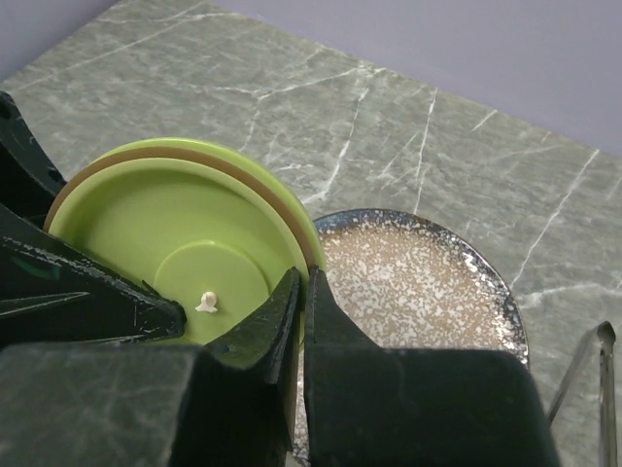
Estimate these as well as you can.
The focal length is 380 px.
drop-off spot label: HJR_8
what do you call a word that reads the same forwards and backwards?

it's called a palindrome.

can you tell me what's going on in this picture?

a black gripper is holding stacked green and brown bowls with a small pale bit inside, near a speckled plate and a metal tong-like tool on a grey marbled surface.

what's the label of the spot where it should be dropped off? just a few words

HJR_8

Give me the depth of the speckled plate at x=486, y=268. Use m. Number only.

0.404

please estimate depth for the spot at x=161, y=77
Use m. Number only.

0.545

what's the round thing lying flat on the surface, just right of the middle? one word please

plate

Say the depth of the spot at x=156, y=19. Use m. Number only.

0.611

